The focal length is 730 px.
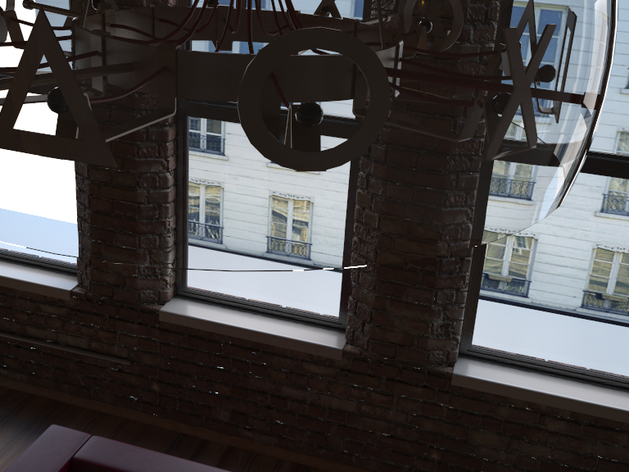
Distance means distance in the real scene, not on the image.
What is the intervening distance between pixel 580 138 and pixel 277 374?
3.12m

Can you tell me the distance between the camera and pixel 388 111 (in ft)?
1.59

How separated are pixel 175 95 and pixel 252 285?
3.26 m

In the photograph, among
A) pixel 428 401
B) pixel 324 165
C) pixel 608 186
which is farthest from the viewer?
pixel 428 401

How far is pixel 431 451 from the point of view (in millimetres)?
3534

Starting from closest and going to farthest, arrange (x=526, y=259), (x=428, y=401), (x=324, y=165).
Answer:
(x=324, y=165)
(x=526, y=259)
(x=428, y=401)

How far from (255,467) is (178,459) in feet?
3.05

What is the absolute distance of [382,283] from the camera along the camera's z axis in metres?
3.28

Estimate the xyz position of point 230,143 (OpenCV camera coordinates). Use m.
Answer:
(-0.05, -0.06, 0.47)

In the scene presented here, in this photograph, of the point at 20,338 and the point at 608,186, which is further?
the point at 20,338

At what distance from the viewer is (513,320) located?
11.0ft

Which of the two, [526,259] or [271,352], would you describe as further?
[271,352]

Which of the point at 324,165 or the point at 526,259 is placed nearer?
the point at 324,165

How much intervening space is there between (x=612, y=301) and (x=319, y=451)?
5.22ft

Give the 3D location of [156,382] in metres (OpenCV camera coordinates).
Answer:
(-0.83, 0.76, 3.87)

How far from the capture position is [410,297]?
129 inches

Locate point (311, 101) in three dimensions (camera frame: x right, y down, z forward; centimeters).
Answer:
(0, -9, 47)

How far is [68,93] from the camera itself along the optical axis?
1.52 feet

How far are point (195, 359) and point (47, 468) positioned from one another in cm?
108

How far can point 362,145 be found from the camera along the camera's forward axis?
487 millimetres

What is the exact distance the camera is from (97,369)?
13.0 feet

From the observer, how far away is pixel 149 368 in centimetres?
385

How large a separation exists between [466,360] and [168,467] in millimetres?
1433
